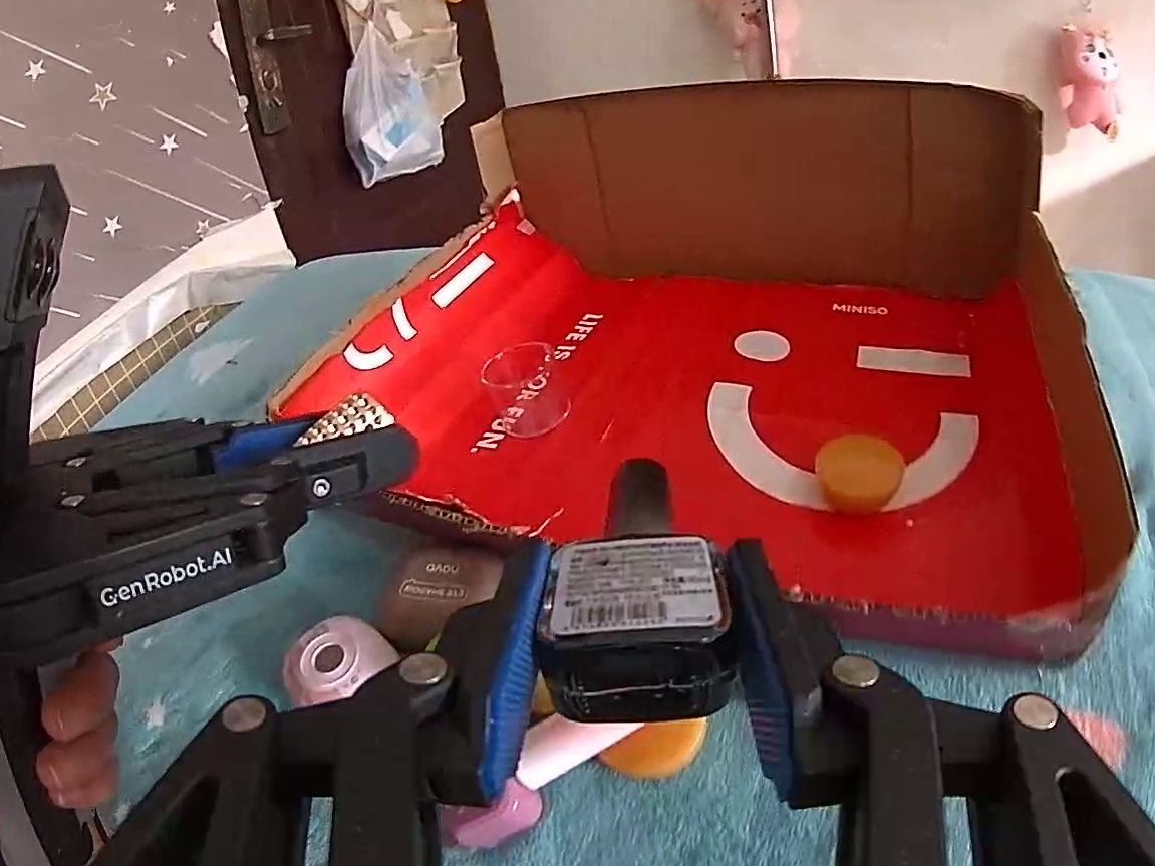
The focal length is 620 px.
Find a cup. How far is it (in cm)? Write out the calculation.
Location: (525, 388)
Endpoints: (492, 401), (559, 380)
Size in pixels = sqrt((559 - 492)**2 + (401 - 380)**2) = 70 px
Physical size ~ 4.1 cm
Depth = focal length * physical size / size in pixels = 620 * 4.1 / 70 = 36.3 cm
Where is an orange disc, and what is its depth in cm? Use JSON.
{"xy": [659, 751], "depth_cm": 16.2}
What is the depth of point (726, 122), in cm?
35.2
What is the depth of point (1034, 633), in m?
0.147
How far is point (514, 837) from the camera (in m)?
0.156
